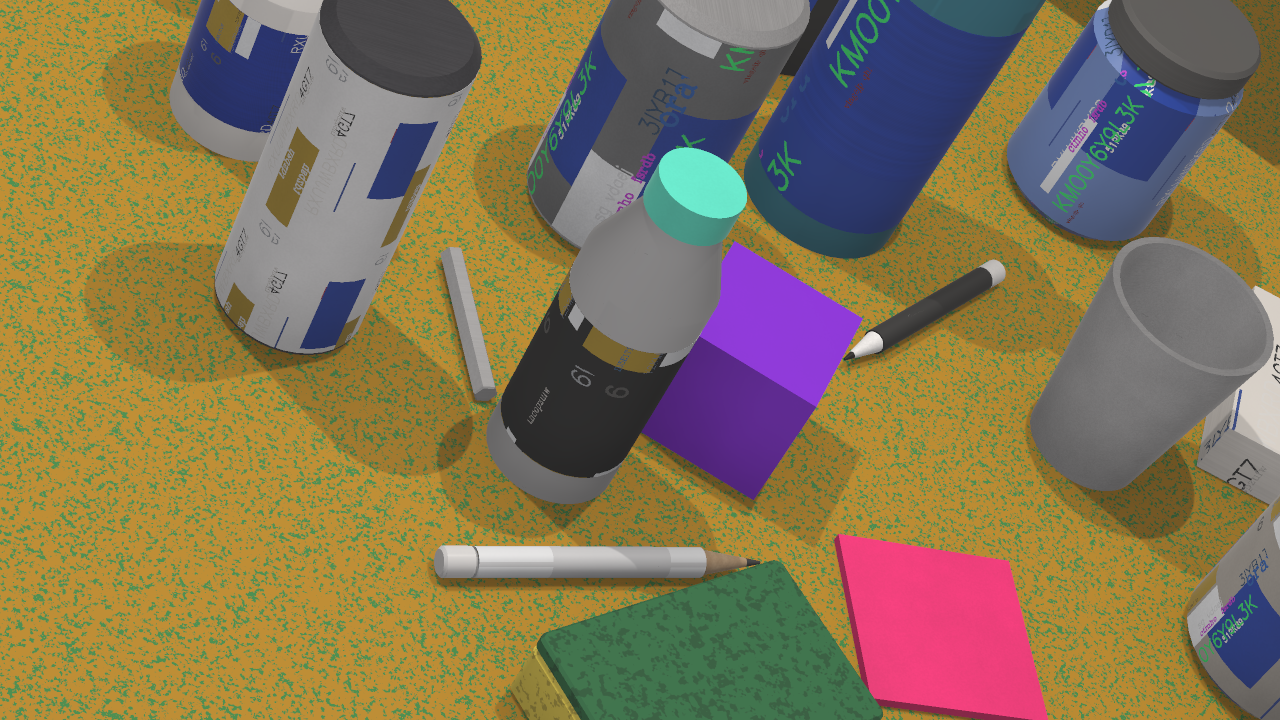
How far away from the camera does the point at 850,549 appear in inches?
36.42

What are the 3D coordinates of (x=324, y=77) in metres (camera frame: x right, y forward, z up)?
(-0.098, 0.806, 0.087)

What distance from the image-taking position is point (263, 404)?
34.25 inches

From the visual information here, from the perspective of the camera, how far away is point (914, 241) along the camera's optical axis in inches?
41.67

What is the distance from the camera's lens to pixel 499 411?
89.0 centimetres

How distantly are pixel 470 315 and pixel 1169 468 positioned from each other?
0.965ft

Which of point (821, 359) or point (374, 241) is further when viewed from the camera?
point (821, 359)

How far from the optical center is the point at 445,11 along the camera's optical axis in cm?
82.4

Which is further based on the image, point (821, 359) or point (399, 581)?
point (821, 359)

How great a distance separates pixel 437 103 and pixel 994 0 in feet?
0.77

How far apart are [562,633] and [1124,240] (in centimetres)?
40.2

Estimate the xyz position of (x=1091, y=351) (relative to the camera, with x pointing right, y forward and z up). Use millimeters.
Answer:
(167, 965, 3)

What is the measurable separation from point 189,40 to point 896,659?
33.2cm

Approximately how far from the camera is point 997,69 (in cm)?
97.6

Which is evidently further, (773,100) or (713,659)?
(773,100)

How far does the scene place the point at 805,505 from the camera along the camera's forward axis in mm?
936

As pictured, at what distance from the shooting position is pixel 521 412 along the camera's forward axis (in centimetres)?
87.4
